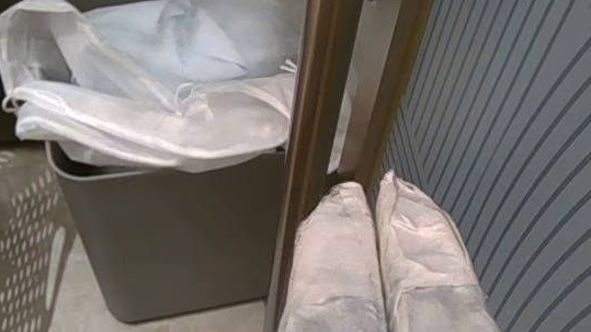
1. camera to the surface at (436, 31) longer than camera to the surface at (236, 129)?
Options: No | Yes
No
2. Does the surface at (201, 219) appear deeper in the image than the surface at (87, 279)?
Options: Yes | No
No
3. In this image, which is closer: the surface at (174, 41) or the surface at (10, 222)?
Options: the surface at (10, 222) | the surface at (174, 41)
the surface at (174, 41)
4. camera to the surface at (23, 22) distance pls
Options: 477.2 centimetres | 120.1 centimetres | 239.4 centimetres | 60.2 centimetres
60.2 centimetres
5. Please give distance of the surface at (436, 31) from the surface at (87, 279).
Options: 28.6 centimetres | 57.2 centimetres
57.2 centimetres
